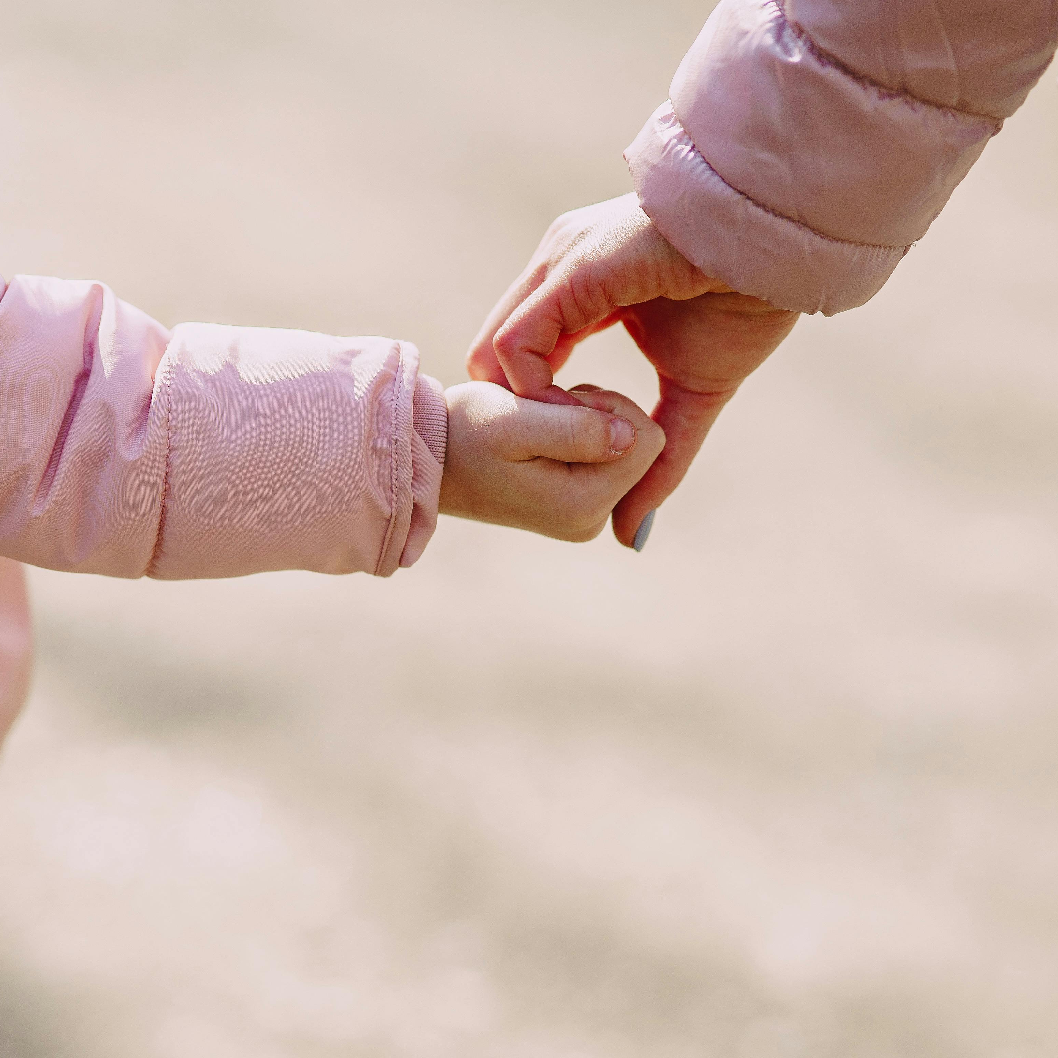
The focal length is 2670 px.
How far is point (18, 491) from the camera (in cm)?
92.6
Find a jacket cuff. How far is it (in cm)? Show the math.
Position in the image: (748, 229)
Opposite edges: (625, 156), (866, 301)
Size in pixels = sqrt((866 - 625)^2 + (301 - 156)^2) = 281 px
True size: about 10.5 cm
Distance from the camera = focal length * true size / size in pixels = 2670 * 10.5 / 281 = 99.8 cm
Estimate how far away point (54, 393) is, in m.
0.923
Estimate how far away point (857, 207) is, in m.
0.976
